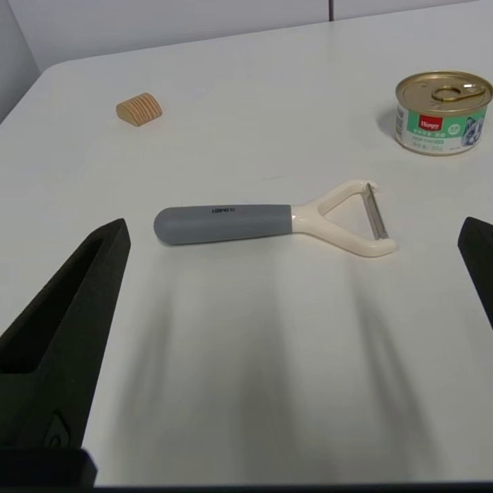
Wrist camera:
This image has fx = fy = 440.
the can seen at (444, 98) est. width - 5.7 centimetres.
the can seen at (444, 98) camera range - 30.8 centimetres.
